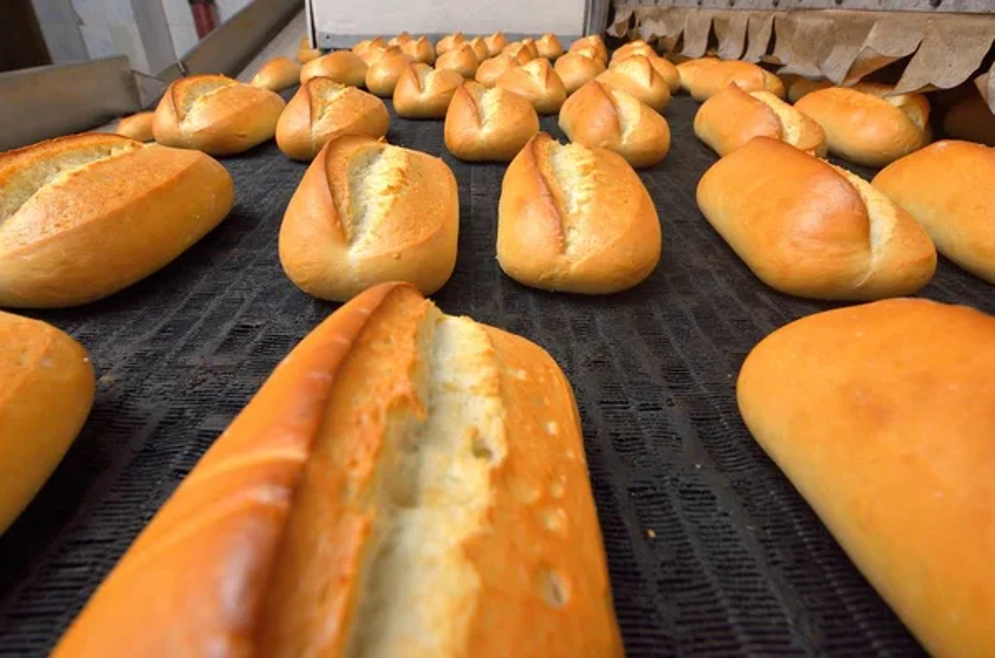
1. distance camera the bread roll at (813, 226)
It's 12.7in away.
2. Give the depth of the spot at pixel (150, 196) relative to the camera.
Roughly 13.0in from the viewpoint.
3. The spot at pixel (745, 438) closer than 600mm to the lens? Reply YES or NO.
YES
